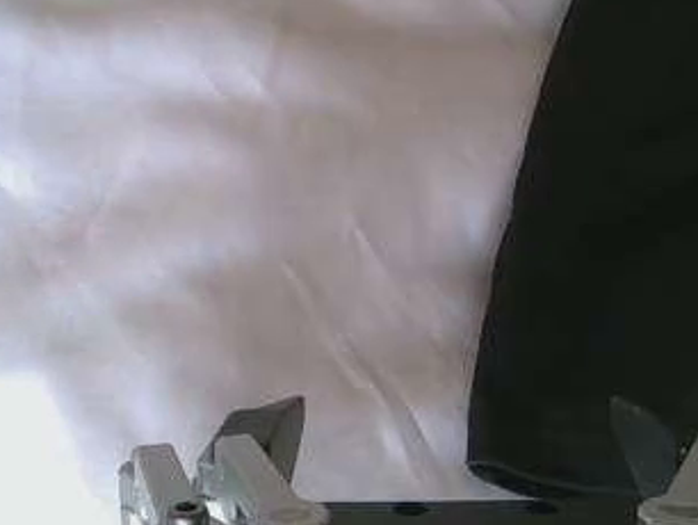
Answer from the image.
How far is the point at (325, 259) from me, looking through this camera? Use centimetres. Maybe 25.2 centimetres.
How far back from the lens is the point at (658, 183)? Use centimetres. About 33.4 centimetres.
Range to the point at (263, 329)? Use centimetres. I'd say 23.8 centimetres.
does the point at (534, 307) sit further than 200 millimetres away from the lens Yes
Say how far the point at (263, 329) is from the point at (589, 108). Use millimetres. Roughly 167 millimetres.
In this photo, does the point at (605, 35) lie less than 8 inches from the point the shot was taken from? No
